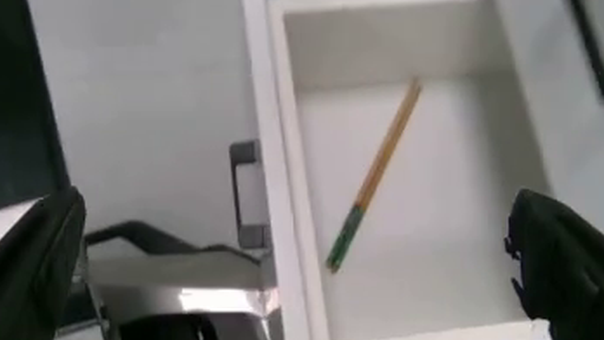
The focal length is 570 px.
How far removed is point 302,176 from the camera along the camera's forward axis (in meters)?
0.429

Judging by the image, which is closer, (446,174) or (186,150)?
(446,174)

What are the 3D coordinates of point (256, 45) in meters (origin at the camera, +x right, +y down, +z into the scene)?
(-0.033, -0.085, 0.400)

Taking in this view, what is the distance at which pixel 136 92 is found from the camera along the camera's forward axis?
94.1 centimetres

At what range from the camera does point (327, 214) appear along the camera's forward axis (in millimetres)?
557

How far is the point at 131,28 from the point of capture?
0.985m

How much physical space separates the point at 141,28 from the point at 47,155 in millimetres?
721

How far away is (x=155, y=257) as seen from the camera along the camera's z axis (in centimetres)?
66.3

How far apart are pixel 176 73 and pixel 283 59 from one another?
0.547 m

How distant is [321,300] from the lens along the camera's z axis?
1.329ft

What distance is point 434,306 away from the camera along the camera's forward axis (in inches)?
20.00

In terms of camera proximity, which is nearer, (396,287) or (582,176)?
(582,176)

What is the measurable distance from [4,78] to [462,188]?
1.298ft

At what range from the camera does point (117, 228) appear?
2.272 ft

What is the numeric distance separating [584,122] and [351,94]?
0.904ft

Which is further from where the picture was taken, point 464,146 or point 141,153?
point 141,153

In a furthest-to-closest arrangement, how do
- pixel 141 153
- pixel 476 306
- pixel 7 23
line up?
pixel 141 153 → pixel 476 306 → pixel 7 23

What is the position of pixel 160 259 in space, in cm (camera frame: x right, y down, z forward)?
(-17.1, 10.7, 66.1)

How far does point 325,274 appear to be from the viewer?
534 millimetres

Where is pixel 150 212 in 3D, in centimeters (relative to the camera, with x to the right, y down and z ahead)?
(-24.0, 6.7, 86.9)

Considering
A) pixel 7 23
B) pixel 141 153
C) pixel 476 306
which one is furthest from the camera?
pixel 141 153

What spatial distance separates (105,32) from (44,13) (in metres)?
0.134

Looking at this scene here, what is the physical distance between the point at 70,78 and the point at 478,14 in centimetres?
69.5
